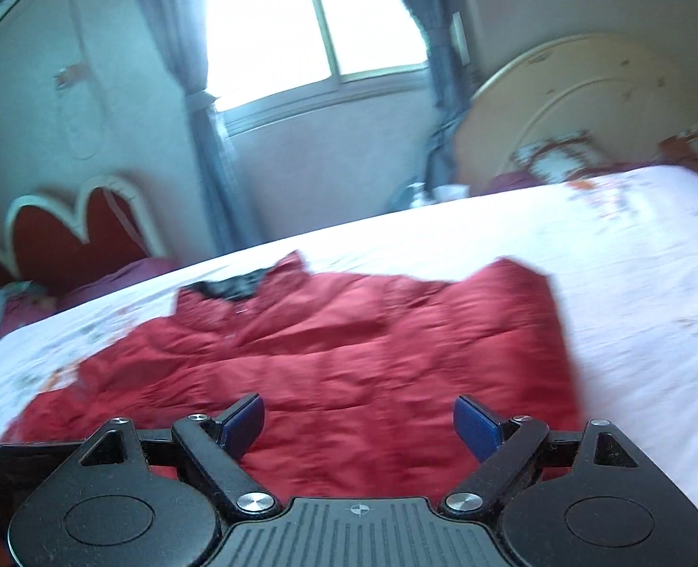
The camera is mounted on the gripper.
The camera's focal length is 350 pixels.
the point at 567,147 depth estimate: 1107 mm.
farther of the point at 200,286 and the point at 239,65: The point at 239,65.
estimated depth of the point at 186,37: 898 mm.
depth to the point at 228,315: 384 mm.
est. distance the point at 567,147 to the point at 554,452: 1406 mm.
